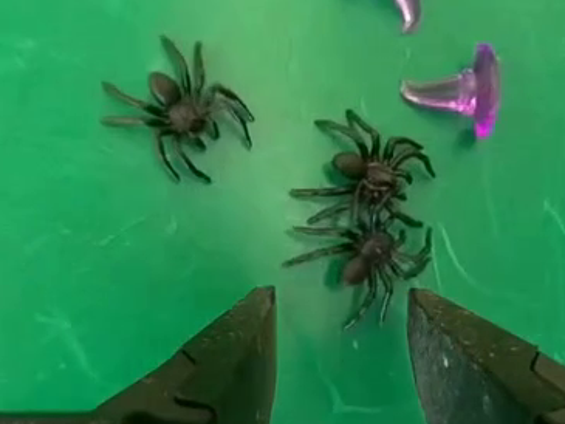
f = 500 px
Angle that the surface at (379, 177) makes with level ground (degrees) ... 2
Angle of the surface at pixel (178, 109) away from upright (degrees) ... 87
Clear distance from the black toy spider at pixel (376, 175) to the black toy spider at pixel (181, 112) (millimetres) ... 14
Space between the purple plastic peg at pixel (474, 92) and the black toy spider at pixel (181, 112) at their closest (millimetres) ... 39
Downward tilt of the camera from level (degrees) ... 78
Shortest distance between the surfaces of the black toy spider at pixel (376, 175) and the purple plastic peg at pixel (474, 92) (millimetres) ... 9
